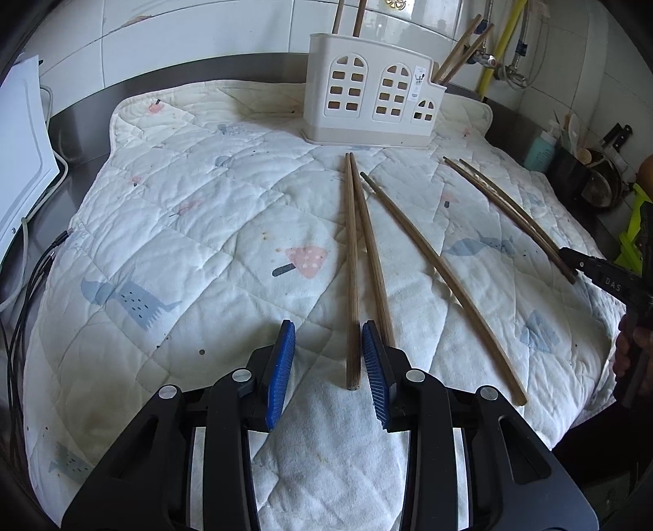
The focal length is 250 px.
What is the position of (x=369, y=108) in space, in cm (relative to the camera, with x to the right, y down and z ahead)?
(4.9, -19.1, 26.5)

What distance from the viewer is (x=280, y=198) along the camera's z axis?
0.653 feet

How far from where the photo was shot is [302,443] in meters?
0.09

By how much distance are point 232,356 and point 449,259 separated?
16.2cm

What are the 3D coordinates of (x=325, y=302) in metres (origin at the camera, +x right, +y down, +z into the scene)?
(-0.002, 0.022, 0.140)

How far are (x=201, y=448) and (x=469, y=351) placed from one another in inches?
6.00

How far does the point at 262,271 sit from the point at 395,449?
0.12 metres

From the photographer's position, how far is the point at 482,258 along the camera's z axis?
0.18m

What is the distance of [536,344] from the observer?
5.20 inches

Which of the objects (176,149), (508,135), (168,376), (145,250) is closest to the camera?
(168,376)

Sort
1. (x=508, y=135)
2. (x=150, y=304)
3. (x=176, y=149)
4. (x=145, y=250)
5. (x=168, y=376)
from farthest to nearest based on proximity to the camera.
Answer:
(x=508, y=135), (x=176, y=149), (x=145, y=250), (x=150, y=304), (x=168, y=376)

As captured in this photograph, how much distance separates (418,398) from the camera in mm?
69

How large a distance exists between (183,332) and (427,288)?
150 mm

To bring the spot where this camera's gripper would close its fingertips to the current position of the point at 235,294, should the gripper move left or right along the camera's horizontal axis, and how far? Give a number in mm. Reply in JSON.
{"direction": "left", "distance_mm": 53}

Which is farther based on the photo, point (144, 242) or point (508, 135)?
point (508, 135)

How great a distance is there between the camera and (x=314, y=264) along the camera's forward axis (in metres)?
0.16

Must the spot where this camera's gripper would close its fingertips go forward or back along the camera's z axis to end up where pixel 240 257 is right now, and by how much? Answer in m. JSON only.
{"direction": "forward", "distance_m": 0.023}

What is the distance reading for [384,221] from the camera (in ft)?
0.64

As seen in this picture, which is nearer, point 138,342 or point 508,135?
point 138,342

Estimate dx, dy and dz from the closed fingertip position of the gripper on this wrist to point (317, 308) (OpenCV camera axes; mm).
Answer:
(-6, -11, 6)

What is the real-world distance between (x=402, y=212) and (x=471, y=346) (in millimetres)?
120

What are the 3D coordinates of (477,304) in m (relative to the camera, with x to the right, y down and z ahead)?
(0.103, 0.028, 0.152)

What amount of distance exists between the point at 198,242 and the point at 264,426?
133 millimetres

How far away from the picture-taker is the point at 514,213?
0.24 meters

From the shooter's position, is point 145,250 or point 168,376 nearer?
point 168,376

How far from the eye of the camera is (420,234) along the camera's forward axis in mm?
184

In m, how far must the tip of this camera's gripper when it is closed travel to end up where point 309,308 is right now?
0.02
